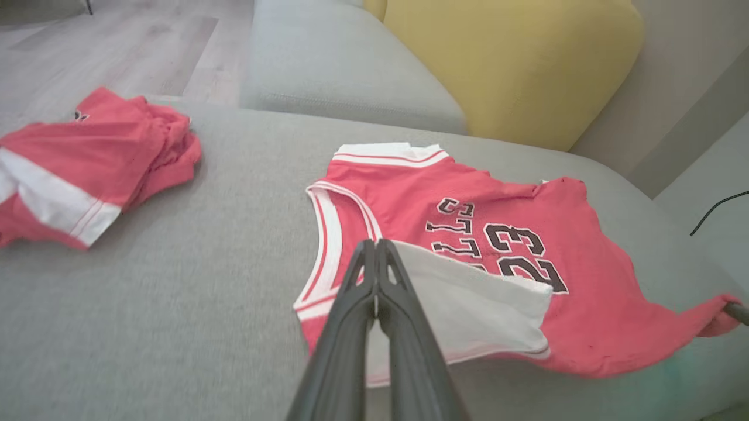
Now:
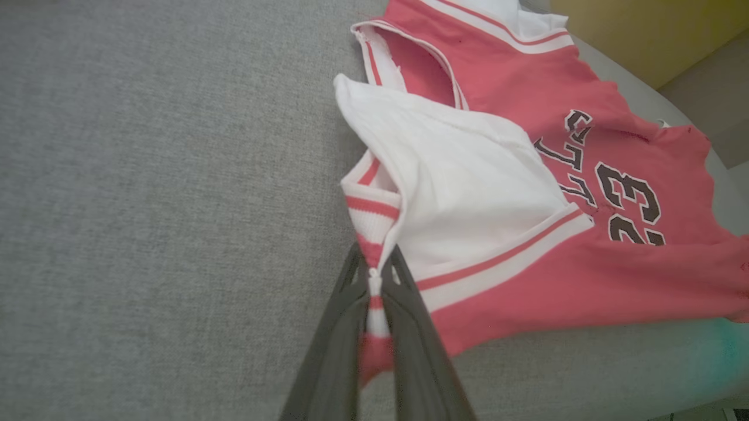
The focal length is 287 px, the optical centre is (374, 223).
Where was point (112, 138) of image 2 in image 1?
[164, 335]
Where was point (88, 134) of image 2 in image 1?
[150, 336]
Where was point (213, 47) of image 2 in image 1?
[214, 257]
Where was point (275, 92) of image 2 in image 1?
[254, 275]
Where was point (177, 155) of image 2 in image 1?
[202, 335]
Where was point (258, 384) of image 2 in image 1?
out of view
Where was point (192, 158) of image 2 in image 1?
[211, 334]
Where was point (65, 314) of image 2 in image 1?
out of view
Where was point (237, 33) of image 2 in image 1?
[227, 243]
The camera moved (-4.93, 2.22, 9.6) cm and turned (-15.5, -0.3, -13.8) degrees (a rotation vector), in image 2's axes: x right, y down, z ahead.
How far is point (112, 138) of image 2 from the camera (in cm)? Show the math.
In image 1: (164, 335)
Lens distortion: too large to triangulate
Depth ≈ 11.5 cm
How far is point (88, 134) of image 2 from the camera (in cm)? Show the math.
In image 1: (150, 336)
Lens distortion: too large to triangulate
Depth ≈ 11.2 cm
